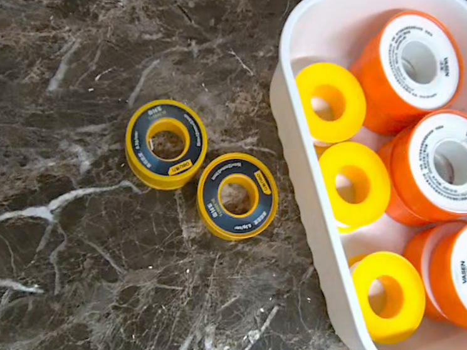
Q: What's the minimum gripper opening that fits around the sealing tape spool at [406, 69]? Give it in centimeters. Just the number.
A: 7.8
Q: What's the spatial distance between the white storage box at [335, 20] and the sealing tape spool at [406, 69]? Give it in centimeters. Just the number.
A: 6.4
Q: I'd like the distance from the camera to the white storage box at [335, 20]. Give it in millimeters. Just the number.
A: 305
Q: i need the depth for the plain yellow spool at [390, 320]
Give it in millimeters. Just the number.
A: 285
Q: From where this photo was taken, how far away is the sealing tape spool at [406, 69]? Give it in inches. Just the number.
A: 12.4
